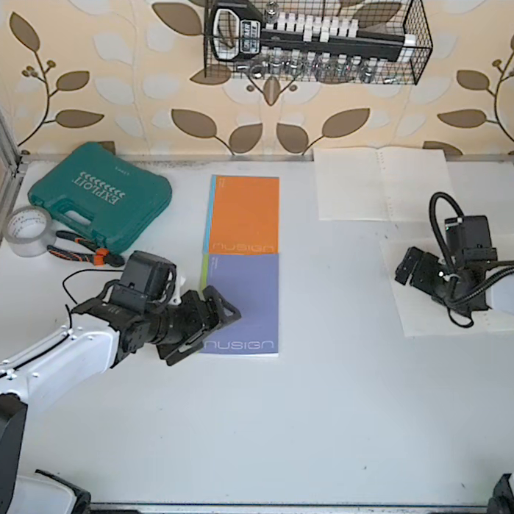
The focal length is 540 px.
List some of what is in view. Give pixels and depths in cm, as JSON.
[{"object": "orange black pliers", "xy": [98, 257], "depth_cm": 105.1}, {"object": "green plastic tool case", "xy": [91, 193], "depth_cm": 110.6}, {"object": "clear tape roll", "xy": [30, 230], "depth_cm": 110.3}]
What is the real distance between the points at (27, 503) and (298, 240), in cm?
66.8
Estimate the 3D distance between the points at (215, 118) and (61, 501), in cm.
79.4
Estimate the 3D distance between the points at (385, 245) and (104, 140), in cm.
65.9
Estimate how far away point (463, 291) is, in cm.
74.5
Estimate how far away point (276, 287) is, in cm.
100.1
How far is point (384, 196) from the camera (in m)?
1.155
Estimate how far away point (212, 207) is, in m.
1.138
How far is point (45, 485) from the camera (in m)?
0.607
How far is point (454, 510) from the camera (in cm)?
78.1
